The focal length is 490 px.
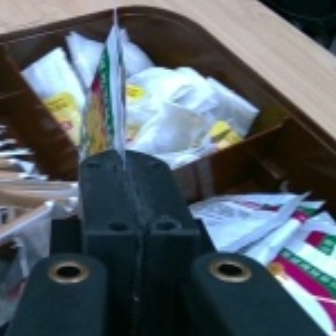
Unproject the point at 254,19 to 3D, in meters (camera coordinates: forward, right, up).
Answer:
(0.479, 0.079, 0.141)

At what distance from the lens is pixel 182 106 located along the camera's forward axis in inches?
11.97

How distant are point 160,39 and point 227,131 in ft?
0.283

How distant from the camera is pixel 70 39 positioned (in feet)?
1.004

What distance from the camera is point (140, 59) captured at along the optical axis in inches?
13.15

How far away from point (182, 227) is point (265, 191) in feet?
0.803

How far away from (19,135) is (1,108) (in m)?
0.022

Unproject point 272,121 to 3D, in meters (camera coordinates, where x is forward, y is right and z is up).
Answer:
(0.308, 0.061, 0.028)

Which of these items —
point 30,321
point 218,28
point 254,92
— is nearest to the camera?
point 30,321

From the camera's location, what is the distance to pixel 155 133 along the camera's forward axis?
0.279m

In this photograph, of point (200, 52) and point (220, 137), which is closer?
point (220, 137)

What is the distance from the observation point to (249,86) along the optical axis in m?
0.313

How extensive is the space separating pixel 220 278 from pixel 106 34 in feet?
0.923

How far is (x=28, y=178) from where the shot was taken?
0.238m

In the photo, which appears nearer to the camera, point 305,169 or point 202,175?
point 202,175

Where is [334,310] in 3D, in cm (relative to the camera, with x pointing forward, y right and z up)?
(23.0, 7.1, -6.2)

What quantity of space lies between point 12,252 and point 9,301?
0.023 meters

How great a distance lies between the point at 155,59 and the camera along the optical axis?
0.353m

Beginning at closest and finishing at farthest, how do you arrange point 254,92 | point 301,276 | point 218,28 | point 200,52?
point 301,276
point 254,92
point 200,52
point 218,28

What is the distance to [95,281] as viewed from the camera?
6.7cm

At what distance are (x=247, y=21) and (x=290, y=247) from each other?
0.930ft

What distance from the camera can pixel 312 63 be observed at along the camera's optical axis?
0.451m
